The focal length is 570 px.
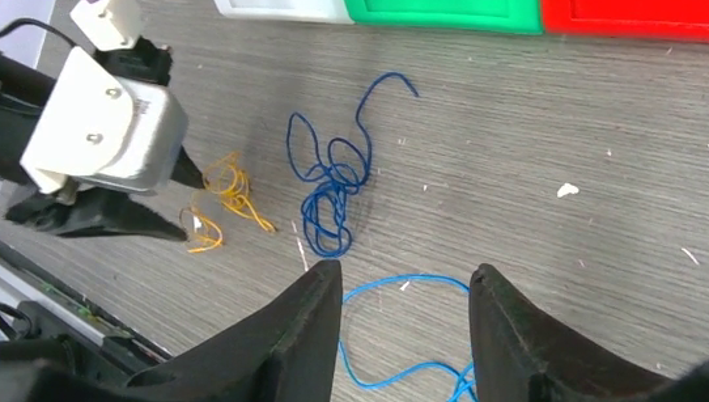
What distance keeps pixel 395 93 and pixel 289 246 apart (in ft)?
0.403

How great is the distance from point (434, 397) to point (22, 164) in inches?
9.04

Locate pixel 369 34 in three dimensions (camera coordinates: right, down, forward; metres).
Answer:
(0.011, -0.108, 0.370)

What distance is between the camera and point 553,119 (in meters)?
0.287

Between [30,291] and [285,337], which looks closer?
[285,337]

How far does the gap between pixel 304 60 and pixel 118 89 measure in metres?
0.184

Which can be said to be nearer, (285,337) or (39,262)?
(285,337)

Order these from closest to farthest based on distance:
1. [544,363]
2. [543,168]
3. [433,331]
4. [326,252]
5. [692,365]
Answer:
[544,363] → [692,365] → [543,168] → [433,331] → [326,252]

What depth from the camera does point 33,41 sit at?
0.656 m

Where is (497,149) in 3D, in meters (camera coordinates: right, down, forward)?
(0.079, -0.028, 0.304)

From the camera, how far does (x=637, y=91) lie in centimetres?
26.4

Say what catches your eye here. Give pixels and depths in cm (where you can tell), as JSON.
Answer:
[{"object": "red bin", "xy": [690, 11], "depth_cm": 22.1}, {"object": "green bin", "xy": [441, 1], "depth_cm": 29.4}, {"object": "small blue cable", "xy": [326, 181]}, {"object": "white bin", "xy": [258, 1], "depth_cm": 38.3}]

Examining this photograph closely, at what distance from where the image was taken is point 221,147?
0.439 m

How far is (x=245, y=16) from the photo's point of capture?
40.3 centimetres

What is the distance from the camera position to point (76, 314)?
20.17 inches

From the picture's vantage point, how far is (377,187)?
34.8 centimetres

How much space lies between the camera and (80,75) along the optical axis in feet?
0.782

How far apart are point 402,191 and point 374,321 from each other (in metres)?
0.078
